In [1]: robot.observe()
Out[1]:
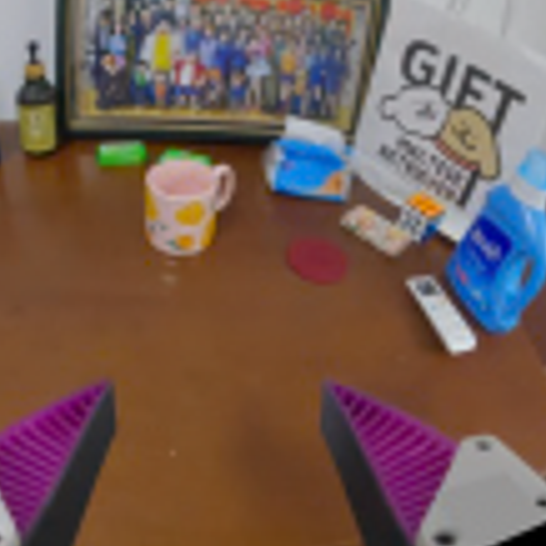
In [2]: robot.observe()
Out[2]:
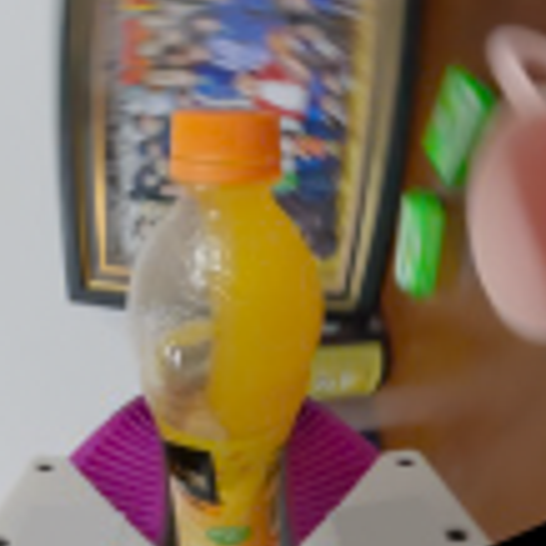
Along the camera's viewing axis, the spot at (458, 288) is 35.0 centimeters out.
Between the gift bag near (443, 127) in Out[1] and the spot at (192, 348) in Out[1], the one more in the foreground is the spot at (192, 348) in Out[1].
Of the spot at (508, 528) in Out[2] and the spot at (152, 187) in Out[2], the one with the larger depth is the spot at (152, 187) in Out[2].
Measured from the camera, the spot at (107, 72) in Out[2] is 37.7 centimeters away.
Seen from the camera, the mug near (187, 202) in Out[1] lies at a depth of 52.2 centimeters.
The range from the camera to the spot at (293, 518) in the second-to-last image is 36.0 centimeters.
